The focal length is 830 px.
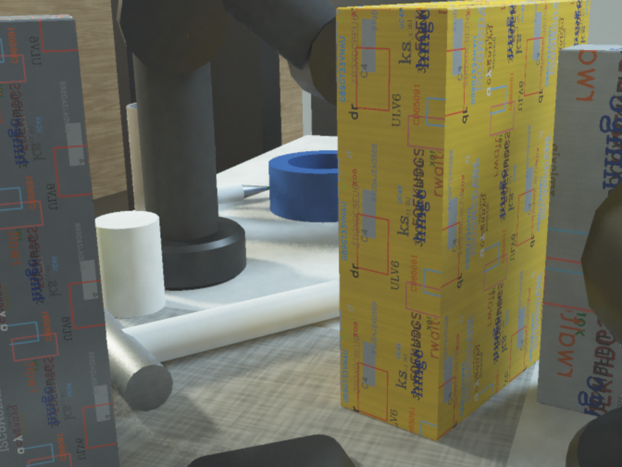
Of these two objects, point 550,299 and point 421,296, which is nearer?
point 421,296

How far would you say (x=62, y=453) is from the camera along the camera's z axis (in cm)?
37.7

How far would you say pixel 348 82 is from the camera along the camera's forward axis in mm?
394

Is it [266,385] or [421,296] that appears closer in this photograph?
[421,296]

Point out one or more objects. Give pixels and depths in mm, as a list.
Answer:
- box (583, 174): 404 mm
- cylinder (130, 263): 565 mm

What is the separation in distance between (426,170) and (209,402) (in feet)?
0.592

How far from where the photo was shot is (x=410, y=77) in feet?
1.220

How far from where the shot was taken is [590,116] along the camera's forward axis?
15.55 inches

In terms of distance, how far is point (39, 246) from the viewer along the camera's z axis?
0.349 m

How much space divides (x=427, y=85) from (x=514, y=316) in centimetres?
15.6

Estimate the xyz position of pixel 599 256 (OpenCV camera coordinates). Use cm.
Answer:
(11.6, 0.9, 33.2)

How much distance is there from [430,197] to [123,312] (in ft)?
0.909

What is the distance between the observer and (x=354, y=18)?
15.09 inches

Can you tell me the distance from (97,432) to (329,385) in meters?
0.143

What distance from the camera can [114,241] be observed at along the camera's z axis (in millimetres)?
560

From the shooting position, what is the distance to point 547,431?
42.0cm

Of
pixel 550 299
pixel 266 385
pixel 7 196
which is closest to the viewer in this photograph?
pixel 7 196

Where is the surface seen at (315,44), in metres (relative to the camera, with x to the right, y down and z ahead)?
(0.003, -0.145, 0.636)
